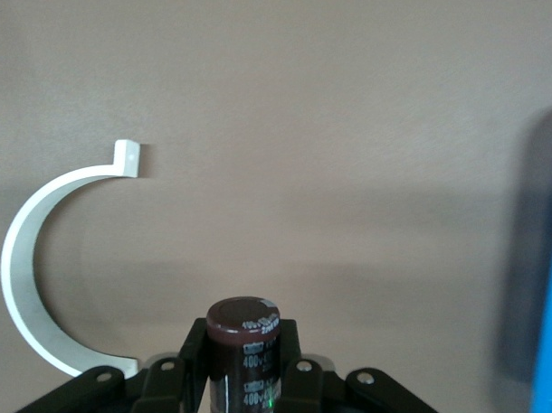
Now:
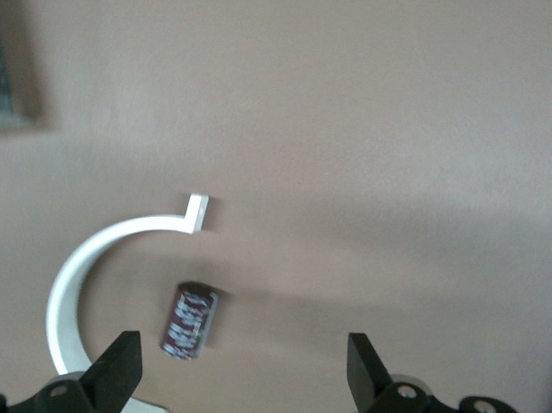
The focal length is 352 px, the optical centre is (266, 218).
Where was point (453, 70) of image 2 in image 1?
out of view
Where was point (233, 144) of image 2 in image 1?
[153, 90]
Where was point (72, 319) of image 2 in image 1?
[30, 284]
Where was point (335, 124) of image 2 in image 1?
[246, 55]
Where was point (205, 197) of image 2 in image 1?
[134, 143]
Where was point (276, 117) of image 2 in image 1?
[190, 58]
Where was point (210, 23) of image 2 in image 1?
out of view
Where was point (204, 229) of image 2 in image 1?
[140, 177]
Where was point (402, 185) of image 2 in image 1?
[321, 104]
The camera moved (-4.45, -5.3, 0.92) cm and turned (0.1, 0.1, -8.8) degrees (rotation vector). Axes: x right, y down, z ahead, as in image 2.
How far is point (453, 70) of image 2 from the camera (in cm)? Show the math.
Same point in image 1: out of view, so can't triangulate
Depth by eye ~ 23.8 cm
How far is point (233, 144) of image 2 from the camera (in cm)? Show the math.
Same point in image 1: (153, 90)
Lens distortion: small
With the camera's turn undone = (153, 90) rotated by (-0.1, -0.1, 8.8) degrees = (173, 75)
Shift in y = 75 - 144 = -69 px
Pixels from centre = 75 - 218 = -143 px
Depth = (focal length * move down - pixels from centre * move ahead) / shift = (352 * (-5.3) - (-143) * 0.92) / (-69) = (-1865.6 - (-131.56)) / (-69) = -1734.04 / (-69) = 25.1 cm
